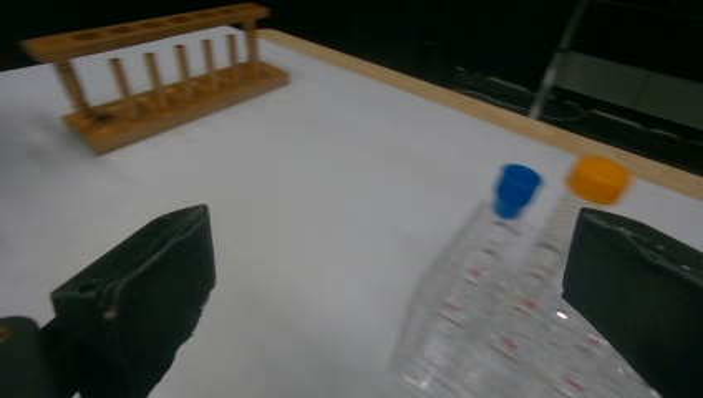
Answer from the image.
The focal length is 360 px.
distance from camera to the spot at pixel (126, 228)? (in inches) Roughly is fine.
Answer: about 10 in
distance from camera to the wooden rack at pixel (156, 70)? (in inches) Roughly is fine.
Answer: about 13 in
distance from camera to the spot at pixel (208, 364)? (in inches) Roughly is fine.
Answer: about 8 in
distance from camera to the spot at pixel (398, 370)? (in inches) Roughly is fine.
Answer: about 8 in
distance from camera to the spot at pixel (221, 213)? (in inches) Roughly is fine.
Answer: about 11 in
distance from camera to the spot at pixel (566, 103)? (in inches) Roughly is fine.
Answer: about 74 in
